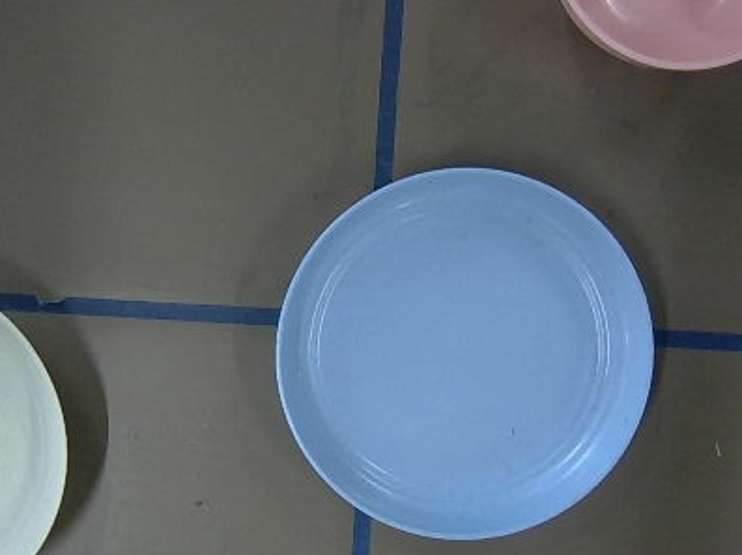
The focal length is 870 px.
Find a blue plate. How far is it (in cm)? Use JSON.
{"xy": [464, 354], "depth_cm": 48.3}
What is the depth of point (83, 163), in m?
0.481
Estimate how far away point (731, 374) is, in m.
0.486
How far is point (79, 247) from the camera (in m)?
0.486
